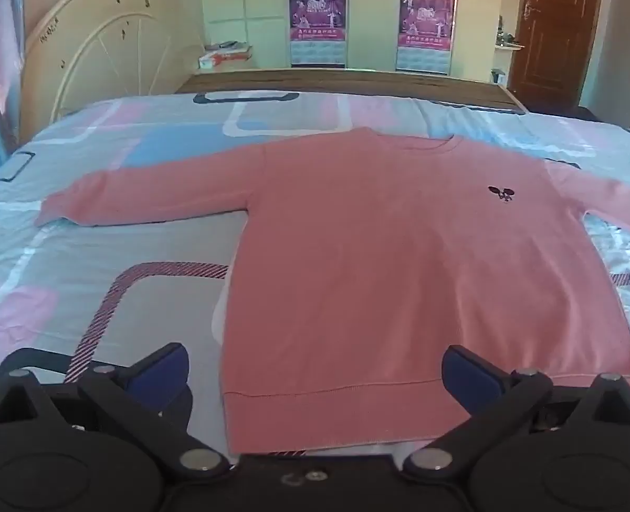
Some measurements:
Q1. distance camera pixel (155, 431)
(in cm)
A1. Approx. 6.6cm.

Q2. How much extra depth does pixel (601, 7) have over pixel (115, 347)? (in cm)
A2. Approx. 190.5cm.

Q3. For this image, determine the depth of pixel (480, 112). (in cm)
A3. Approx. 79.7cm.

